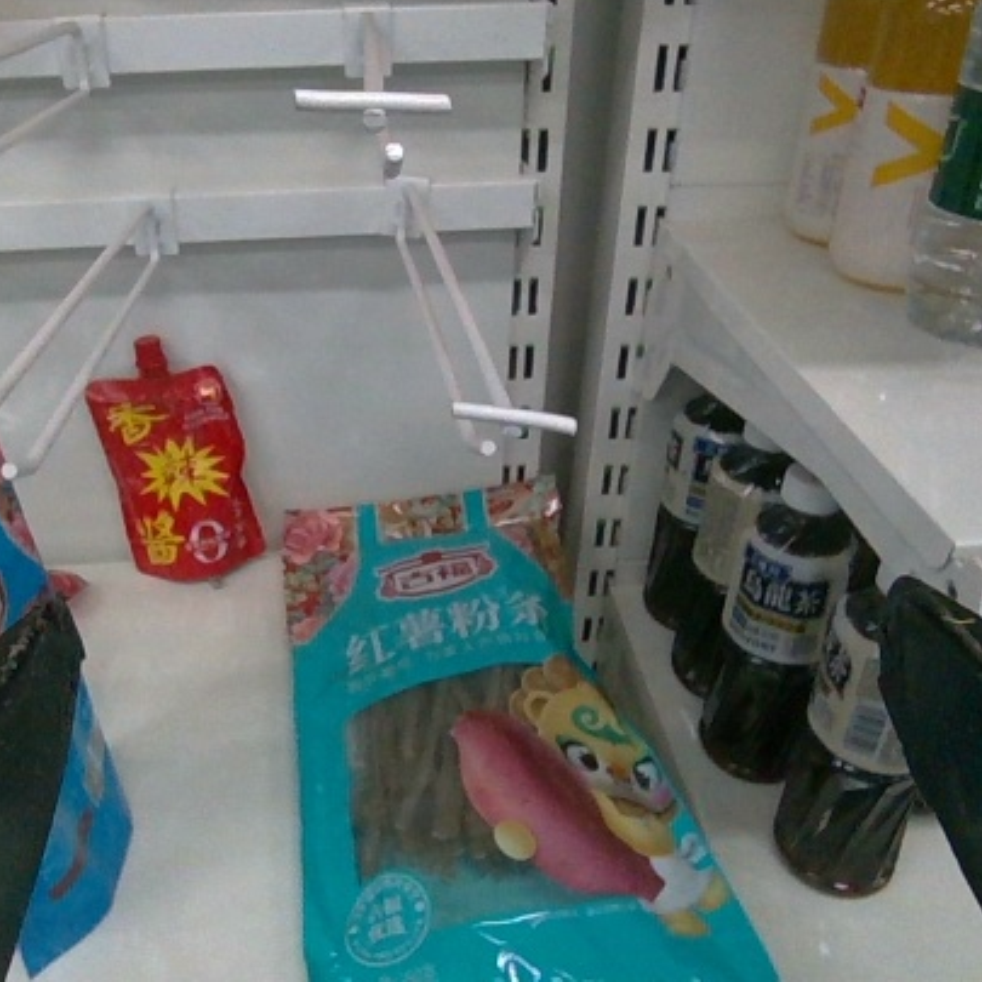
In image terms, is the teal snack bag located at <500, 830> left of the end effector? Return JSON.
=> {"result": false}
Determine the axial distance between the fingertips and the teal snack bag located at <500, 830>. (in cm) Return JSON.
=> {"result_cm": 22.3}
